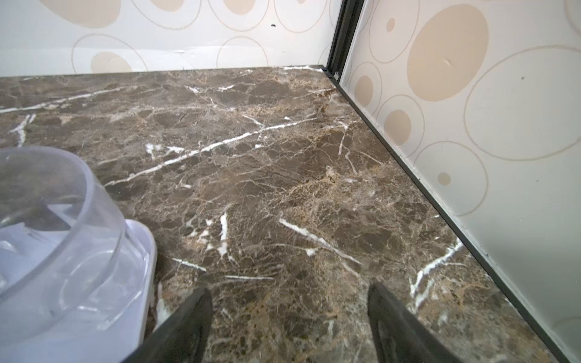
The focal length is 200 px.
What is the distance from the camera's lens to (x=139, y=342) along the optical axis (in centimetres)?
13.3

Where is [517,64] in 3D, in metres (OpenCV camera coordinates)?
(0.236, -0.112, 0.211)

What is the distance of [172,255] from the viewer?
17.3 centimetres

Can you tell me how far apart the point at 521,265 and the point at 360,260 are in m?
0.207

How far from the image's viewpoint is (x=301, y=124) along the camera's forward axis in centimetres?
30.1

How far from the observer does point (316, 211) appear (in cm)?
21.5

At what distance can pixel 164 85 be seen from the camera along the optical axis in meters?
0.316

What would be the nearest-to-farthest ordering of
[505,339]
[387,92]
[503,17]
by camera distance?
[505,339]
[503,17]
[387,92]

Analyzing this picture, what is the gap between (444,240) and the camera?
213 millimetres

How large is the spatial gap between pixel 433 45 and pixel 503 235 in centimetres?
24.8

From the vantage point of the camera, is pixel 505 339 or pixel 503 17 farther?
pixel 503 17

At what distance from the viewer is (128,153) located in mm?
230

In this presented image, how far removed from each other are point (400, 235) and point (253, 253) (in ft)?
0.492

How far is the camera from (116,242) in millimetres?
121

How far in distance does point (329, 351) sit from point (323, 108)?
0.291 m

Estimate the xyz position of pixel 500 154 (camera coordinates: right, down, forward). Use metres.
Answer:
(0.244, -0.027, 0.235)

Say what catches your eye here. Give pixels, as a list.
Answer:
- clear tumbler [63, 204]

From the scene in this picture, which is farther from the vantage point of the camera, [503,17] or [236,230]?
[503,17]
